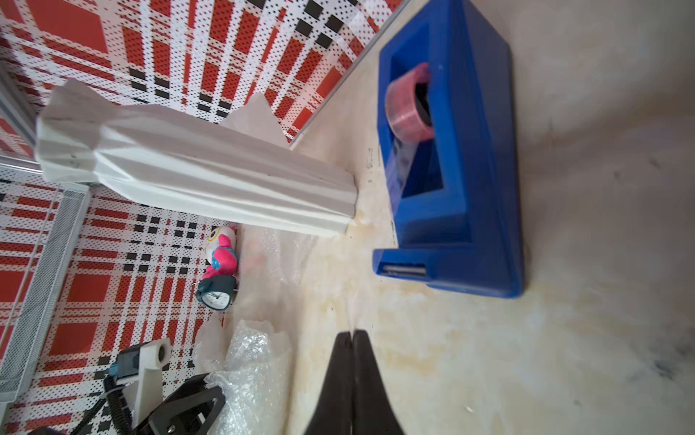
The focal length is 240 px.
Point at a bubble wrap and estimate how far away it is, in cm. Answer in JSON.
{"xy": [252, 379], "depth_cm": 30.3}
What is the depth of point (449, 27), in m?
0.121
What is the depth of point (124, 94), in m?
0.449
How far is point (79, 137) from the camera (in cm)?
16.2
